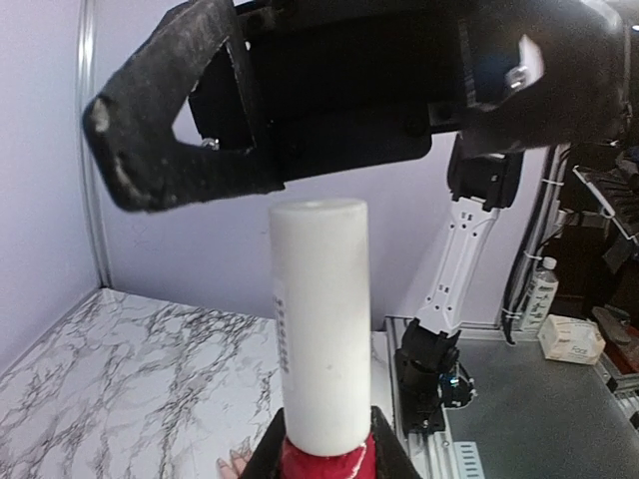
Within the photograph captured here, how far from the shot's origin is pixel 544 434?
0.427 meters

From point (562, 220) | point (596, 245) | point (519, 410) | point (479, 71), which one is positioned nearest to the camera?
point (479, 71)

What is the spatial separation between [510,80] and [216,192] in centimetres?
8.7

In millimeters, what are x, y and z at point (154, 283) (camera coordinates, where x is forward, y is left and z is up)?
(763, 427, -95)

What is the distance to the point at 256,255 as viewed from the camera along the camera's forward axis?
0.710 metres

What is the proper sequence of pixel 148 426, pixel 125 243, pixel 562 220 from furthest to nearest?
pixel 125 243 → pixel 562 220 → pixel 148 426

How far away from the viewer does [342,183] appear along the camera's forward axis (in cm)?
64.5

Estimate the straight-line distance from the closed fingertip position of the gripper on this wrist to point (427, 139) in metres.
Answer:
0.095

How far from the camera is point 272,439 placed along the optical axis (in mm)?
65

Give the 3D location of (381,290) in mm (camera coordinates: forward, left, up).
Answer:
(728, -122, -99)

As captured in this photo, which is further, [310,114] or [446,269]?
[446,269]

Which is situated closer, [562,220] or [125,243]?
[562,220]

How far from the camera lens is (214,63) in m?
0.080

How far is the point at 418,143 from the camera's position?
0.106 metres

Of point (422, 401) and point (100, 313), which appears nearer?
point (422, 401)

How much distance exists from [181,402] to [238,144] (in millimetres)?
505

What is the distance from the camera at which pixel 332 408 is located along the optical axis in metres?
0.052

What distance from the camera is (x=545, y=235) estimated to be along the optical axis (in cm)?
61.0

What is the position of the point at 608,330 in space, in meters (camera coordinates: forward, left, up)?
(0.935, -1.066, -0.321)

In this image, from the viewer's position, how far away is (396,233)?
26.58 inches

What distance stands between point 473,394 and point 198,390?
0.476 meters

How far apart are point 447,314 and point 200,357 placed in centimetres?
43.1

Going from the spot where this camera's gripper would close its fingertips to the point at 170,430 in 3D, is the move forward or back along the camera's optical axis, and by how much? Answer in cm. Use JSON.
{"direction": "forward", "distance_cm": 31.6}

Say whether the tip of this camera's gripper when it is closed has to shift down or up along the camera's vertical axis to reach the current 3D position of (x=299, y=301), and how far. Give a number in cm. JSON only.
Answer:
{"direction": "up", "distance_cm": 4.4}

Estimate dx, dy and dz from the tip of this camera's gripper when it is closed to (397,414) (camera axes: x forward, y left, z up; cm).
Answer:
(39.4, -11.4, -21.7)

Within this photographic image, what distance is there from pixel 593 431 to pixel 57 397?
3.091 feet

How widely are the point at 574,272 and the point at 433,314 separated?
1.126 meters
